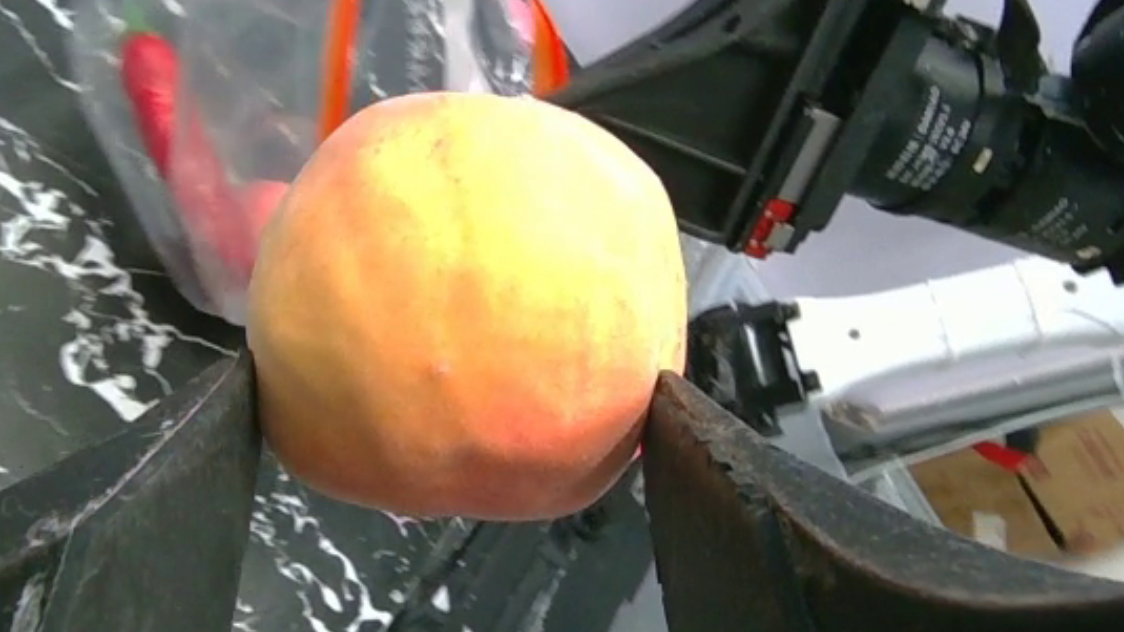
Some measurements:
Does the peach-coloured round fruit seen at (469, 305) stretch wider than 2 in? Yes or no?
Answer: Yes.
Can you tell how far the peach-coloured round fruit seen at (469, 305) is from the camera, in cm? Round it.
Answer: 12 cm.
